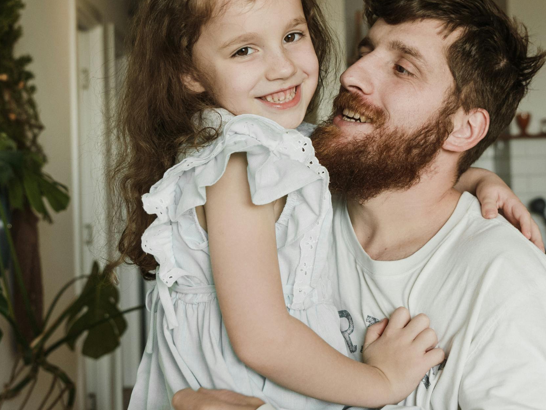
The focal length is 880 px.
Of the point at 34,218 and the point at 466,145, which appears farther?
the point at 34,218

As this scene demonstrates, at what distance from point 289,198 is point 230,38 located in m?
0.25

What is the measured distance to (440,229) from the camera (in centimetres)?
138

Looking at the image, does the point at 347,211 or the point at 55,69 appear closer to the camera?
the point at 347,211

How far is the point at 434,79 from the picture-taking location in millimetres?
1381

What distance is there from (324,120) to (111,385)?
398cm

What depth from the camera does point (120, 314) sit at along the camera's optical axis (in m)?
2.66

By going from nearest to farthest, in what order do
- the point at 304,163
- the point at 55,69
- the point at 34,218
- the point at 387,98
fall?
the point at 304,163
the point at 387,98
the point at 34,218
the point at 55,69

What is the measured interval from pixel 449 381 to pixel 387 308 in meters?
0.18

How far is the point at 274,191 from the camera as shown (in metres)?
1.06

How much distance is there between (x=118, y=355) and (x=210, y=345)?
433cm

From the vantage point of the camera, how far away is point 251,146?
108 centimetres

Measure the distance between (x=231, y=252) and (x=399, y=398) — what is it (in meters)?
0.30

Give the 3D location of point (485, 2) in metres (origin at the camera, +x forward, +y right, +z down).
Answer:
(1.39, 0.34, -0.33)

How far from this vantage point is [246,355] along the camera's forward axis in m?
1.08

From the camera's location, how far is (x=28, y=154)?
246 cm

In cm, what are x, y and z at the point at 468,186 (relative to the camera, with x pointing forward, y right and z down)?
(163, 37, -4)

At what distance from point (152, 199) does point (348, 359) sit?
0.33 meters

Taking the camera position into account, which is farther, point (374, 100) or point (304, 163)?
point (374, 100)

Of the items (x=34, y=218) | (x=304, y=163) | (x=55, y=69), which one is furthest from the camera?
(x=55, y=69)

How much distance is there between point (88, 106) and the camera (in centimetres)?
479

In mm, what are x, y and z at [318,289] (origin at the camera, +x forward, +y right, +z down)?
(1237, 65, 118)

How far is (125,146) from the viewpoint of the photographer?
135cm
